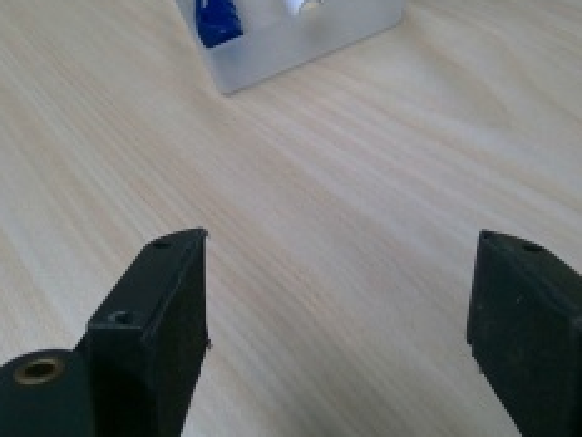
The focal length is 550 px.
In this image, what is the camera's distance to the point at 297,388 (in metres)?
0.13

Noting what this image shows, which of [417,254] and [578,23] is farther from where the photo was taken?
[578,23]

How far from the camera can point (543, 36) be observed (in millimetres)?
175

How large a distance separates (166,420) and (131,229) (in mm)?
99

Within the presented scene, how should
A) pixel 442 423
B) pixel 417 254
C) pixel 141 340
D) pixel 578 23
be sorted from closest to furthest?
pixel 141 340 → pixel 442 423 → pixel 417 254 → pixel 578 23

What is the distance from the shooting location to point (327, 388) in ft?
0.41

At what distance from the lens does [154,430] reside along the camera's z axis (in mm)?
68

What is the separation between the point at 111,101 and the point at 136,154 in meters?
0.03

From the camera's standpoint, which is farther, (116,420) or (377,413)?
(377,413)

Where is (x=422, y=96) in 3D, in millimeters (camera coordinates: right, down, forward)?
(41, -38, 170)

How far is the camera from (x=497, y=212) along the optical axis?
0.14 meters

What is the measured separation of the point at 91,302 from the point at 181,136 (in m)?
0.06

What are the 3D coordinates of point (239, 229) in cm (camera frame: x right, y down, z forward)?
(-1.5, 0.3, 15.6)

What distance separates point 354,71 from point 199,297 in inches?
4.59

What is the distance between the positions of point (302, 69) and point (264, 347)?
100 mm

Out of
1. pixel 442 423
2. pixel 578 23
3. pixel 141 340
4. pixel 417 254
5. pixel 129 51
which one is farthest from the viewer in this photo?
pixel 129 51

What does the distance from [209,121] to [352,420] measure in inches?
4.20

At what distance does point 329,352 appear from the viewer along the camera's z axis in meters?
0.13

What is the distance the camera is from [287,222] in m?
0.15

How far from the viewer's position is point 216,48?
0.566 feet

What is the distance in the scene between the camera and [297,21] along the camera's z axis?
0.18 metres

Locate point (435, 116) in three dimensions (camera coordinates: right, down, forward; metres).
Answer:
(0.043, -0.030, 0.165)

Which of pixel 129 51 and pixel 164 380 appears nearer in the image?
pixel 164 380
